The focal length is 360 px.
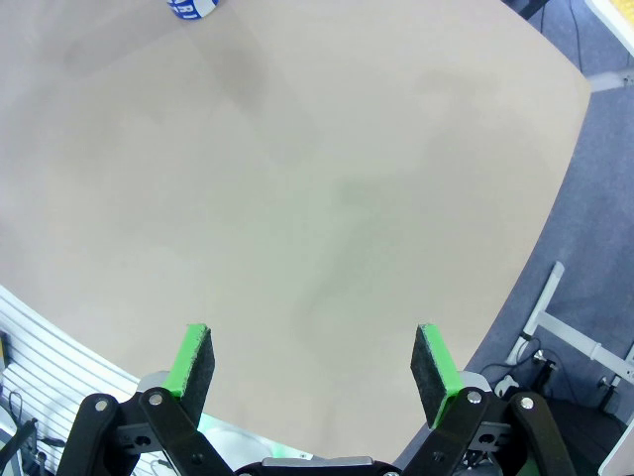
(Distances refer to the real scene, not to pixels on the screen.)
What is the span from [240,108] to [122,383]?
1.531 feet

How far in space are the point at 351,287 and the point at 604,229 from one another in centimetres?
164.5

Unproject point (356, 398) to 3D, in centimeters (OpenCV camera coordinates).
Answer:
(4.3, 17.6, 38.8)

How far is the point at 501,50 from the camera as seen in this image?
335mm

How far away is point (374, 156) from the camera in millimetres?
344

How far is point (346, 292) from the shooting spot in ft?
1.197

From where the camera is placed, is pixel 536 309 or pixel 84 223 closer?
pixel 84 223

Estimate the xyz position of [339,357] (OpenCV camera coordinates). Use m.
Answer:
(0.022, 0.121, 0.377)

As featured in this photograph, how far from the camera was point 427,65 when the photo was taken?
33.3 centimetres

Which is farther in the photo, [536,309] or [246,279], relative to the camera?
[536,309]

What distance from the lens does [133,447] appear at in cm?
8.5

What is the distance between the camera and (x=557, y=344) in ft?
4.508

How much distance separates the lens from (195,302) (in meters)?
0.353

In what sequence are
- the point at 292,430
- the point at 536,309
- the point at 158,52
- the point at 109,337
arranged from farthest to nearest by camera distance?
the point at 536,309 > the point at 292,430 > the point at 109,337 > the point at 158,52

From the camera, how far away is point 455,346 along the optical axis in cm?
38.8

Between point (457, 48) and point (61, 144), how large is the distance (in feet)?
1.461

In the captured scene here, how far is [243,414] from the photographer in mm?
379

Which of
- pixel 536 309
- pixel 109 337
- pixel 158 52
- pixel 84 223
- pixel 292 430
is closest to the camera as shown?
pixel 158 52

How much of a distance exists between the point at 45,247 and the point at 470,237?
0.479m

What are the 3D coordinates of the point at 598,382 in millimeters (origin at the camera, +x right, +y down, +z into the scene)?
(1566, 763, 1464)

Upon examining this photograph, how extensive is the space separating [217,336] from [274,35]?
0.316 m

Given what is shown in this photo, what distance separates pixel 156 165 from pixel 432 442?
340mm

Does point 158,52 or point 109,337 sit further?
point 109,337
